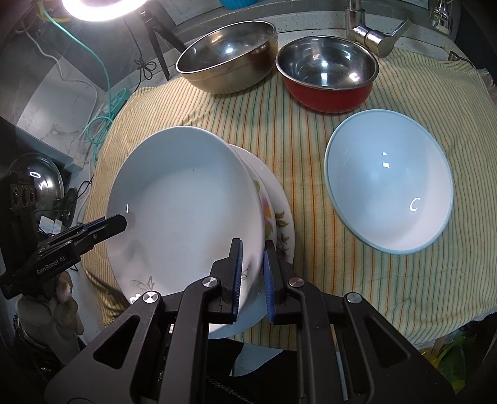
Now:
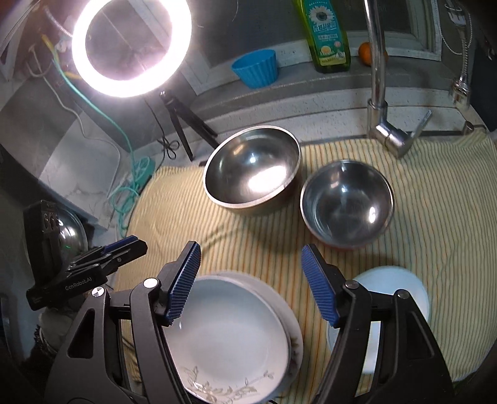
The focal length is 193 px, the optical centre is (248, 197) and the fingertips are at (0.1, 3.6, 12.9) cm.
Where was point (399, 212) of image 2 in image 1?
[387, 95]
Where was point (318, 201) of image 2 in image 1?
[299, 67]
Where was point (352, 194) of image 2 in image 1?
[333, 67]
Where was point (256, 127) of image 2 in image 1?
[233, 24]
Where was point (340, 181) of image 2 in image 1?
[321, 54]
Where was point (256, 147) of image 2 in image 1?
[232, 39]
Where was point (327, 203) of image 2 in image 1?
[308, 70]
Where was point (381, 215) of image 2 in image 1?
[365, 76]
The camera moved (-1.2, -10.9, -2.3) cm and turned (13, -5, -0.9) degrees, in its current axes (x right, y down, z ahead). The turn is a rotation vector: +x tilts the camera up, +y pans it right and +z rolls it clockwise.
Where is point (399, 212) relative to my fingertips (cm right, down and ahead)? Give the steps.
In image 1: (387, 95)
Lens distortion: too large to triangulate
Depth by eye ≈ 20.4 cm
Right of the camera ≈ 20.5 cm
Down from the camera ≈ 1.9 cm
From the fingertips = (right, down, depth) − fingertips = (20.5, 1.9, 20.4) − (0.1, 3.6, 12.9) = (20.4, -1.7, 7.5) cm
Between the fingers? no
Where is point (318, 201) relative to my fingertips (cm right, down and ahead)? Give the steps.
In image 1: (299, 67)
Lens distortion: too large to triangulate
Depth by eye ≈ 22.8 cm
Right of the camera ≈ 8.6 cm
Down from the camera ≈ 0.5 cm
From the fingertips = (right, down, depth) − fingertips = (8.6, 0.5, 22.8) − (0.1, 3.6, 12.9) = (8.5, -3.1, 9.9) cm
Between the fingers? no
